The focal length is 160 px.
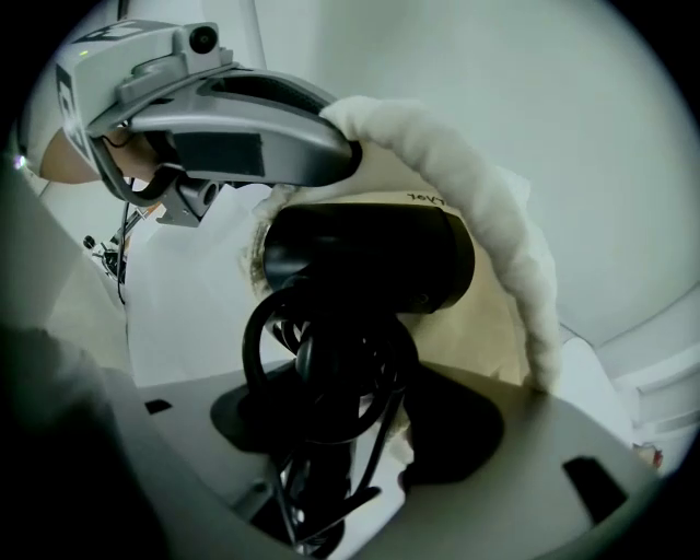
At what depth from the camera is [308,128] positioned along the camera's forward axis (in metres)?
0.043

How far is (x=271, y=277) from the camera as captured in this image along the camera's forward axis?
11.4 cm

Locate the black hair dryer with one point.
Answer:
[372, 264]

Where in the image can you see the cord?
[254,341]
